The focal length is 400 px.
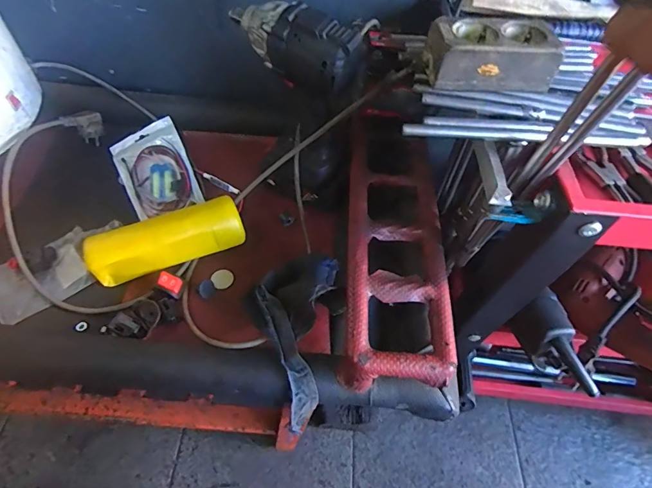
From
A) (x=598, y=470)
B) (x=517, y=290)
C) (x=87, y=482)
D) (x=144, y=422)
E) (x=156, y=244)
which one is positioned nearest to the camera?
(x=517, y=290)

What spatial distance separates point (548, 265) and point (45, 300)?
1.712ft

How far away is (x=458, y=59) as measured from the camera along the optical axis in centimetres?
32.7

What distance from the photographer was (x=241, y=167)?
58.1 cm

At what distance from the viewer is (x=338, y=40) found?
0.369 metres

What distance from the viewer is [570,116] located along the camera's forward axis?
0.275 m

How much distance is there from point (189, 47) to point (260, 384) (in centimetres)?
47.8

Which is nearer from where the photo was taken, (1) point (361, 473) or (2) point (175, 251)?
(2) point (175, 251)

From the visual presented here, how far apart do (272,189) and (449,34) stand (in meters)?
0.312

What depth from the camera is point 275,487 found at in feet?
2.125

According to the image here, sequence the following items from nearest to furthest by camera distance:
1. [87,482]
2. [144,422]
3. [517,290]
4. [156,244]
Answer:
[517,290] < [156,244] < [144,422] < [87,482]

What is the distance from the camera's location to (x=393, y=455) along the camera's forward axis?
0.685 m

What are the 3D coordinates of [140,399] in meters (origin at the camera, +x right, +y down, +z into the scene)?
(-0.270, 0.226, 0.576)

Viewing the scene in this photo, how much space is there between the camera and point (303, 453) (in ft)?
2.221

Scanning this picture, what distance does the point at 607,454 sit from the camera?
0.706 meters

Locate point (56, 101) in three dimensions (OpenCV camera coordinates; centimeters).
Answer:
(-41.2, -21.7, 60.4)

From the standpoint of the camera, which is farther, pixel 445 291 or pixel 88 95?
pixel 88 95

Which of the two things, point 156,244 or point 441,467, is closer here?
point 156,244

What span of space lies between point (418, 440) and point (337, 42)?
65.0 cm

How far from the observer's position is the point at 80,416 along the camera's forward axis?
555mm

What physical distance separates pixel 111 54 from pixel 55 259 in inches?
12.63

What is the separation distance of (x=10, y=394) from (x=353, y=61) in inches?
25.02

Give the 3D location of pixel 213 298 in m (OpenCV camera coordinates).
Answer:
(-0.132, 0.064, 0.466)
